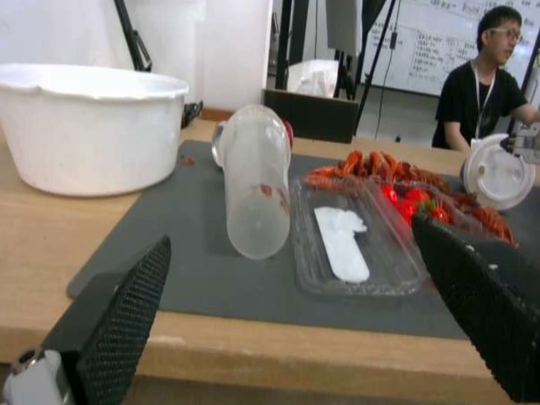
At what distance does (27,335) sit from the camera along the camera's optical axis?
184mm

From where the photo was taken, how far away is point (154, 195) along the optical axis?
0.357 m

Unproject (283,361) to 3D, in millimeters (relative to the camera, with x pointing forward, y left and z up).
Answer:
(190, -9, -78)

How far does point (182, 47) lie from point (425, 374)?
76.0 centimetres

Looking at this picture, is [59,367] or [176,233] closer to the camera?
[59,367]

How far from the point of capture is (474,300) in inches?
3.37

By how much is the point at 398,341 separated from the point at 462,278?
0.141 metres

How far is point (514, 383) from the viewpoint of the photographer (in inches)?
2.91

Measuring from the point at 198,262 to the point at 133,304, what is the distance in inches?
6.96

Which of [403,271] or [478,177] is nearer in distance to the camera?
[403,271]

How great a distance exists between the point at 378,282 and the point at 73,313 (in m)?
0.239

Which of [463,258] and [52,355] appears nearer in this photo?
[52,355]

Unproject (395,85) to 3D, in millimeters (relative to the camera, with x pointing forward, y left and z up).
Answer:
(2563, -1101, 768)

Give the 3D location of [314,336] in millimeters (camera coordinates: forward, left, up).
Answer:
(207, -31, -72)

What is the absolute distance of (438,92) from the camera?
258.6 centimetres

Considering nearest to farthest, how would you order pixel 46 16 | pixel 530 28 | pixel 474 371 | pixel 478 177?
pixel 474 371
pixel 478 177
pixel 46 16
pixel 530 28

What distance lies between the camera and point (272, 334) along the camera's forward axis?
20.4 cm

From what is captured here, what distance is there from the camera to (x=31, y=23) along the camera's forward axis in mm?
718

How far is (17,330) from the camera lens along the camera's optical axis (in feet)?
0.601

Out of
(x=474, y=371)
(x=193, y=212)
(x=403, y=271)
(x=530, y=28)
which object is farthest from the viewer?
(x=530, y=28)

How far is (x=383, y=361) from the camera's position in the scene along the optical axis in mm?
196

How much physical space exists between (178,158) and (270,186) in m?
0.271

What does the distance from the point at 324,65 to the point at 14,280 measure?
68.1 centimetres
